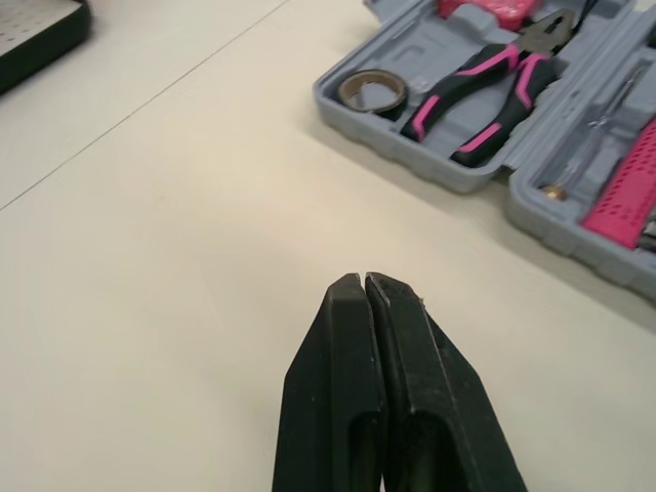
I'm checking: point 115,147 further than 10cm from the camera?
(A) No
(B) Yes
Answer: (B) Yes
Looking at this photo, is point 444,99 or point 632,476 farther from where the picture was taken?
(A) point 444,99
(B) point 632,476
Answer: (A) point 444,99
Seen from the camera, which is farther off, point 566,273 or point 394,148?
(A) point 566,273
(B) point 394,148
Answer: (B) point 394,148
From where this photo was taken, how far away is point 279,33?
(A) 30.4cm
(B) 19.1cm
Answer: (A) 30.4cm
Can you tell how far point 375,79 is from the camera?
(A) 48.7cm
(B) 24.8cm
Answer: (B) 24.8cm
